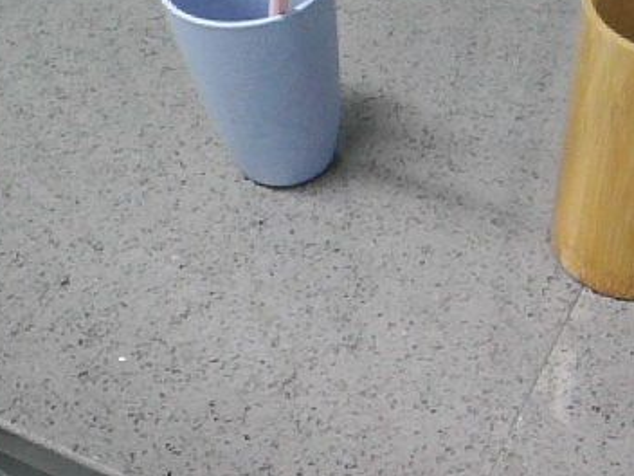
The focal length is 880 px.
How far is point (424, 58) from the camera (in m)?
0.535
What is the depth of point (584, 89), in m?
0.349
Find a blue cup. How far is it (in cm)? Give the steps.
Location: (265, 73)
Endpoints: (189, 67), (337, 61)
Size in pixels = sqrt((337 - 189)**2 + (67 - 61)**2) = 148 px
Real size ~ 6.8 cm
Depth = focal length * real size / size in pixels = 880 * 6.8 / 148 = 40.4 cm
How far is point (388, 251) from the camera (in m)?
0.444
